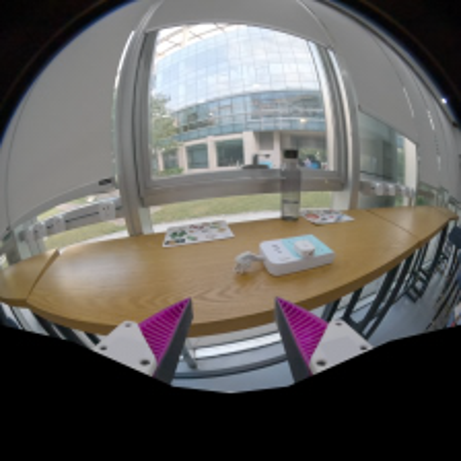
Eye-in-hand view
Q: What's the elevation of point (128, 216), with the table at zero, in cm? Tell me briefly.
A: It's 7.3 centimeters up.
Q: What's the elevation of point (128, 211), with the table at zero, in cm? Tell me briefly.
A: Its height is 9.2 centimeters.
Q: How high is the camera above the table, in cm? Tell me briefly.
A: The camera is at 22.9 centimeters.
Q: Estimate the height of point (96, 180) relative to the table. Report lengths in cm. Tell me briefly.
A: It's 22.9 centimeters up.
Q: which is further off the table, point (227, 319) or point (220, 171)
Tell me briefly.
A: It's point (220, 171).
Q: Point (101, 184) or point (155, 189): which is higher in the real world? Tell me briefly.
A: Point (101, 184) is higher.
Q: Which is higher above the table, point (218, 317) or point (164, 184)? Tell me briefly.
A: It's point (164, 184).
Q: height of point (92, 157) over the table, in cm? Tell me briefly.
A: Its height is 31.6 centimeters.
